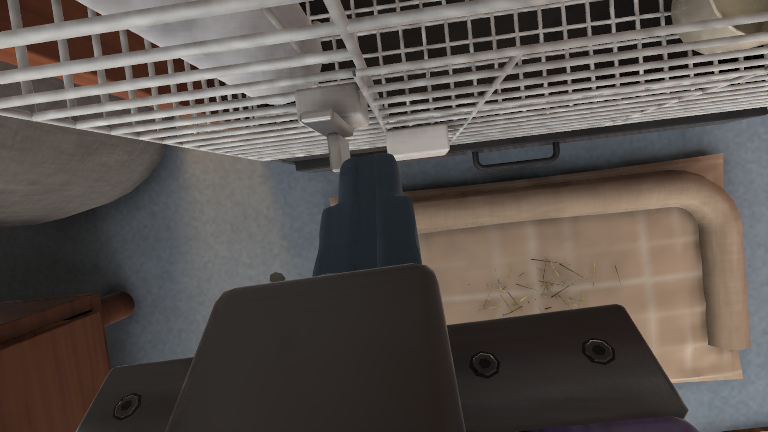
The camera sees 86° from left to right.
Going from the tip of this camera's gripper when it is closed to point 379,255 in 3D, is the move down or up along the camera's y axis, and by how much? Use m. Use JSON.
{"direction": "down", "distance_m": 0.021}

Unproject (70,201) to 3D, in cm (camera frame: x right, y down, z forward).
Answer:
(-40.2, -1.9, 53.1)

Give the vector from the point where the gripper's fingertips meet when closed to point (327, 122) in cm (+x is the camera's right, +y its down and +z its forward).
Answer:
(-1.9, -2.6, 0.9)

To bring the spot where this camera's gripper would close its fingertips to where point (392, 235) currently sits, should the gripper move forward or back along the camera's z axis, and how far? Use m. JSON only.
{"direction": "back", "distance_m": 0.047}

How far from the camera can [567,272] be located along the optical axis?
567 mm

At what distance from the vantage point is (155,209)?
668 millimetres

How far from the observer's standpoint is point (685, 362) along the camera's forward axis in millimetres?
578

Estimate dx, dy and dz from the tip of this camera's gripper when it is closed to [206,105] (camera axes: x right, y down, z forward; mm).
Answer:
(-80, -41, 37)

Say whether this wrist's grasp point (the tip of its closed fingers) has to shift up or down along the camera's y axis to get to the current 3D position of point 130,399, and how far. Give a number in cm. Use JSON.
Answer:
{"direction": "down", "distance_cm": 4.3}

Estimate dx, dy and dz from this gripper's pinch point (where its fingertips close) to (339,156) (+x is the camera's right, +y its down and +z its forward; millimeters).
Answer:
(-17, -17, 35)

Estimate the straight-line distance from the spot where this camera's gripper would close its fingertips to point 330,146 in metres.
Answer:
0.046

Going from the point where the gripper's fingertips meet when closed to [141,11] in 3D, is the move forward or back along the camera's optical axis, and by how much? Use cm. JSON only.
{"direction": "back", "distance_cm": 5.8}

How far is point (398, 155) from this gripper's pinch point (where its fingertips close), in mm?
112

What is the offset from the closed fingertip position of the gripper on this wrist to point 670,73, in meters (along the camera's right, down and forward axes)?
(0.141, -0.057, 0.041)

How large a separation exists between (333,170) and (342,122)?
0.024m

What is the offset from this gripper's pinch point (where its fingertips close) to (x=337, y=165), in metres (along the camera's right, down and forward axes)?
(-0.018, -0.012, 0.035)

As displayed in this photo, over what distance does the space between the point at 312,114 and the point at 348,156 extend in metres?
0.054

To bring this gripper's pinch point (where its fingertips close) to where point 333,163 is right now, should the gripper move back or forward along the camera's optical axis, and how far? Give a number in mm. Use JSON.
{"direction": "forward", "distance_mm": 35}

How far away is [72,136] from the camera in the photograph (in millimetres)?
459
